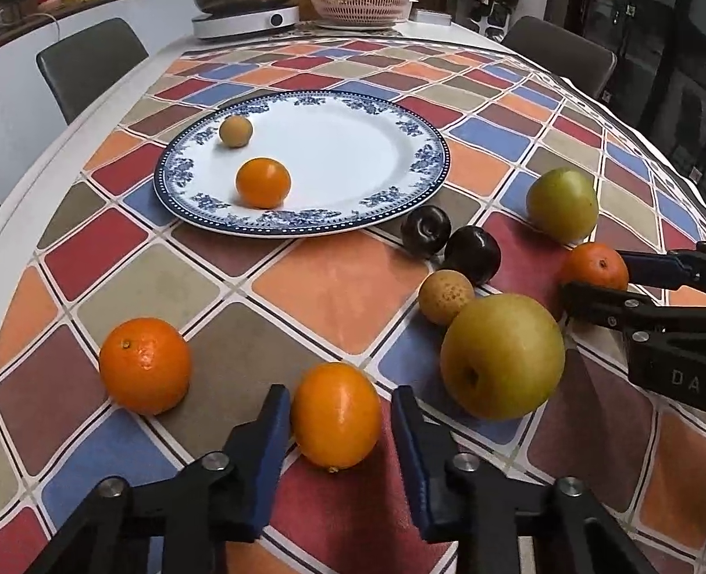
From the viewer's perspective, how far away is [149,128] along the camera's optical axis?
313 millimetres

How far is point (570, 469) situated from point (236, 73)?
1.809 feet

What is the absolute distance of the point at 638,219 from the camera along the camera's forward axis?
0.806 feet

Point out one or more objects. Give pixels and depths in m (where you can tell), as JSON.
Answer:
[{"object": "table", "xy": [25, 236]}, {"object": "chequered cloth", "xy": [333, 294], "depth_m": 0.175}, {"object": "induction cooker", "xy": [246, 23], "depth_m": 0.570}]

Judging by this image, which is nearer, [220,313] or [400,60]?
[220,313]

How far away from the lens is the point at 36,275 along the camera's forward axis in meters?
0.18

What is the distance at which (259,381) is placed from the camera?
0.14 metres

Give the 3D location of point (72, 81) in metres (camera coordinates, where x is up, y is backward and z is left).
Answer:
(0.473, -0.510, 0.615)

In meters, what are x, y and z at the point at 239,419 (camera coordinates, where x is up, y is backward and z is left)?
(-0.053, -0.133, 0.046)

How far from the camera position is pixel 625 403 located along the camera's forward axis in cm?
13.8

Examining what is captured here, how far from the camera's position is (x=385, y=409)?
0.14 meters

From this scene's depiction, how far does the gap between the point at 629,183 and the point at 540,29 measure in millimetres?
691

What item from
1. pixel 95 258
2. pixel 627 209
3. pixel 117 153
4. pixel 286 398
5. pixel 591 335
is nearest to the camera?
pixel 286 398

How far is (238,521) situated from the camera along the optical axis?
0.201 ft

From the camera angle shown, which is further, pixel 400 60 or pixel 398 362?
pixel 400 60

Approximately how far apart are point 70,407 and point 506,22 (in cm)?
244.8

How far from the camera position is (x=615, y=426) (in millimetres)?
131

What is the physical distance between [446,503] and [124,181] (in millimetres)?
308
